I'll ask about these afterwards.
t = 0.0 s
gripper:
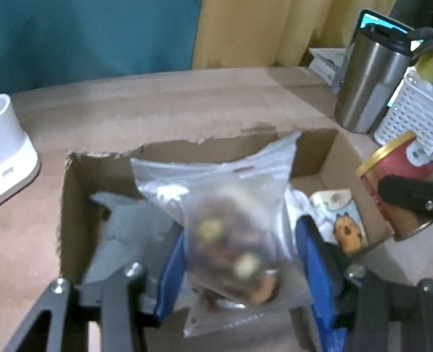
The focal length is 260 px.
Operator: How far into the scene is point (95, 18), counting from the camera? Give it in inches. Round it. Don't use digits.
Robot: twelve inches
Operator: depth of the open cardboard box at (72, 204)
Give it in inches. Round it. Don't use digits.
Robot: seven inches
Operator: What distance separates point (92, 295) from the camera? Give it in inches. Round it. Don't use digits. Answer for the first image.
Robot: three inches
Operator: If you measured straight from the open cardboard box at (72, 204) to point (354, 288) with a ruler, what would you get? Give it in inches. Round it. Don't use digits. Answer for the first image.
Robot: seven inches
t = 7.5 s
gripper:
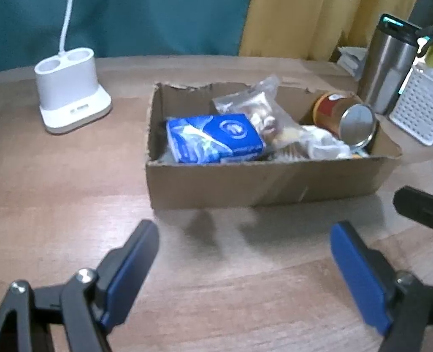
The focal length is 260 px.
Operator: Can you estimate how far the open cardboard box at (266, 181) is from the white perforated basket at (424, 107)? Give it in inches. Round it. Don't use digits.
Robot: thirteen inches
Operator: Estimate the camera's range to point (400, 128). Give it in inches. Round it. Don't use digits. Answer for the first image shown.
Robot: twelve inches
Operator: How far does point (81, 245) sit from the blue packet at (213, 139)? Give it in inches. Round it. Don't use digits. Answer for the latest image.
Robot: six inches
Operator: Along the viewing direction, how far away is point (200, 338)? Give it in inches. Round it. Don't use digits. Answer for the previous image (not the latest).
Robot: seven inches
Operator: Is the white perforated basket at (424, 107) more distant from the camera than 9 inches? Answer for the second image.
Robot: yes
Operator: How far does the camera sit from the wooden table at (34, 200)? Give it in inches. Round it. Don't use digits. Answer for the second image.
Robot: nine inches
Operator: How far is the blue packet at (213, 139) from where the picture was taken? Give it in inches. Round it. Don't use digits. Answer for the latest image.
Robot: eight inches
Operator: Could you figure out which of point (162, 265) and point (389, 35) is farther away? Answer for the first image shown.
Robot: point (389, 35)
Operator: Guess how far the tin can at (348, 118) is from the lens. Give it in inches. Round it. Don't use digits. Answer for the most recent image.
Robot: ten inches
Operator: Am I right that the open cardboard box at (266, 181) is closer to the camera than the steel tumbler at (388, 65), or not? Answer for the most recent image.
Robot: yes
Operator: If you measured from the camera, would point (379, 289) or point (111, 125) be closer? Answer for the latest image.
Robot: point (379, 289)
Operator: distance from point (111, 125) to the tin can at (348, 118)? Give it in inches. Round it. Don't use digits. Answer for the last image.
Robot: eleven inches
